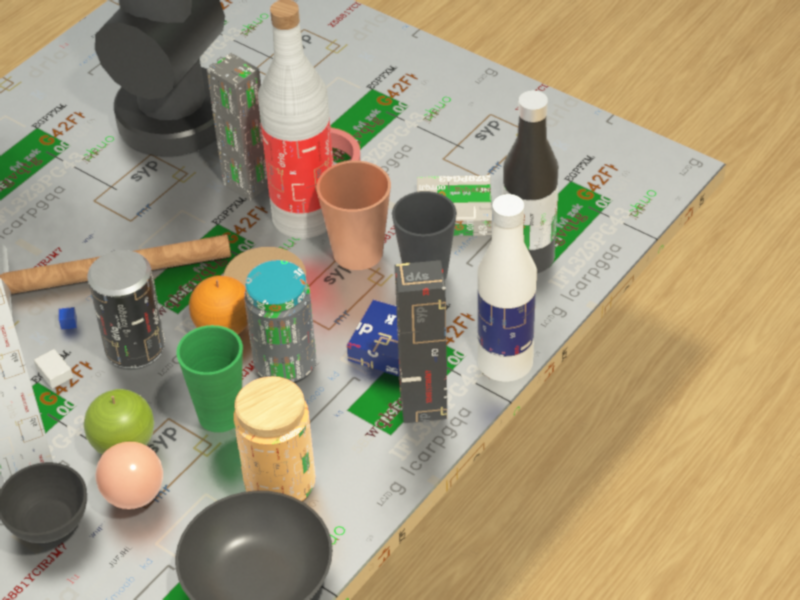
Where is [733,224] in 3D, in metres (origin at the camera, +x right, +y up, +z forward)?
(0.610, 0.138, 3.171)

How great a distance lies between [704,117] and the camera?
3375 millimetres

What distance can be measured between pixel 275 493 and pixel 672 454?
1.25 metres

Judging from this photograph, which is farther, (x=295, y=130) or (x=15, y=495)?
(x=295, y=130)

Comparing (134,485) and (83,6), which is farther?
(83,6)

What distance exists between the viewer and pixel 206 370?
1806mm

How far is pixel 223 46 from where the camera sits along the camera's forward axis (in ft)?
7.38

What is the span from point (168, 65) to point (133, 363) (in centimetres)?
36.4

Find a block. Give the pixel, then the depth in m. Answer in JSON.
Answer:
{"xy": [67, 318], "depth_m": 1.904}

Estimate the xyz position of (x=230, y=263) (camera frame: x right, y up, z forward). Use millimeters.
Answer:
(-193, 42, 1973)

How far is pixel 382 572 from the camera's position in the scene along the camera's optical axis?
267.4cm

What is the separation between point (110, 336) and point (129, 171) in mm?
319

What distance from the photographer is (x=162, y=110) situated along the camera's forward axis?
2089mm

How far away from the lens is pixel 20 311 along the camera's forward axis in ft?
6.36

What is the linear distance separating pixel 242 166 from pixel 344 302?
21.5 cm

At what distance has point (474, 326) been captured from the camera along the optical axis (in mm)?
1901

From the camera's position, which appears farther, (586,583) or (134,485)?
(586,583)

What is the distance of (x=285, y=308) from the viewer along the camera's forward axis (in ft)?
5.80
